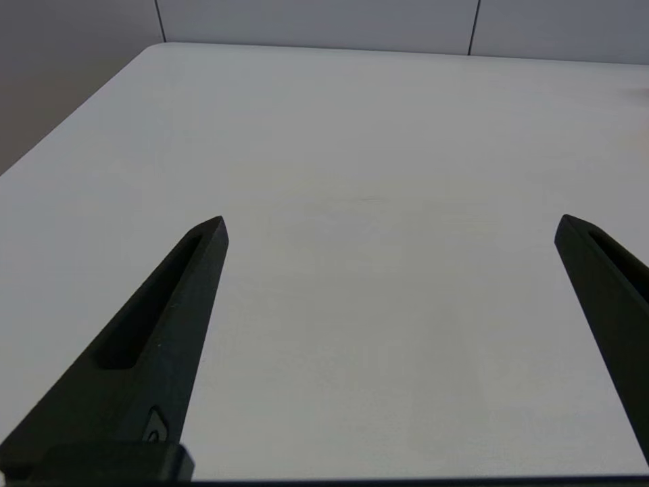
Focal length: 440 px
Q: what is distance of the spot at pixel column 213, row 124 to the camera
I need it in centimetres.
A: 42.4 centimetres.
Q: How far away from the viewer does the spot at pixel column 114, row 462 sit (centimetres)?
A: 5.9 centimetres.
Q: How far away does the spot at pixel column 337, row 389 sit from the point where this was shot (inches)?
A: 8.1 inches.
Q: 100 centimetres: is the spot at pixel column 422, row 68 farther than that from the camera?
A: Nope.
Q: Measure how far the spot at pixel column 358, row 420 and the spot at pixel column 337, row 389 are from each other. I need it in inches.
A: 0.7 inches.
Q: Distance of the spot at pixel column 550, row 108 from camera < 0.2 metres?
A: Nope.
